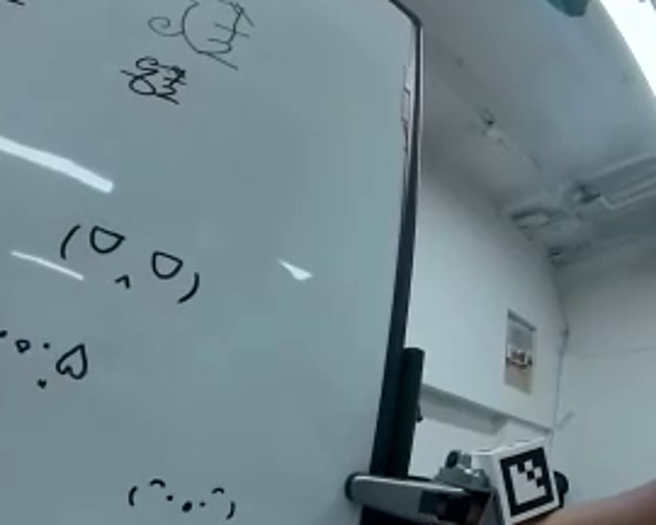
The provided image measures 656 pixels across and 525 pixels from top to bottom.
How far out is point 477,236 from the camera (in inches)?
108.88

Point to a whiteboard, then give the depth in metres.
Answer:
(61, 190), 0.225 metres

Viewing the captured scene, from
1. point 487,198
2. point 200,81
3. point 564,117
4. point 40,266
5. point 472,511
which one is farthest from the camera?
point 487,198

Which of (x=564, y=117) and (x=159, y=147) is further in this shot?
(x=564, y=117)

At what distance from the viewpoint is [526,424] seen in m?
2.63

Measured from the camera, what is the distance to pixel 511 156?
2.62 metres

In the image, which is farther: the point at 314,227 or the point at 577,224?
the point at 577,224

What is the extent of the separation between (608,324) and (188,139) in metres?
3.64

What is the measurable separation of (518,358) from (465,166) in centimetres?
151.5

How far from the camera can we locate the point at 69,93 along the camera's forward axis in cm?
25.1

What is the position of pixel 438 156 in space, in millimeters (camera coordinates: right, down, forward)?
(809, -794, 2776)

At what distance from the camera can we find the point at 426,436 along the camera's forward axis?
204.3 centimetres

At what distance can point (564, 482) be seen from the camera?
2.37m

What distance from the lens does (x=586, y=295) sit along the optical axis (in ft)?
10.26

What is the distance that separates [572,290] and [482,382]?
1.66 meters

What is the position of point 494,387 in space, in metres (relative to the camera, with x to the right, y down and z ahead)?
(1.212, 0.837, 2.439)

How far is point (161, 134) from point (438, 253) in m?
2.32

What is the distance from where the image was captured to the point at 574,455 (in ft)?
8.22
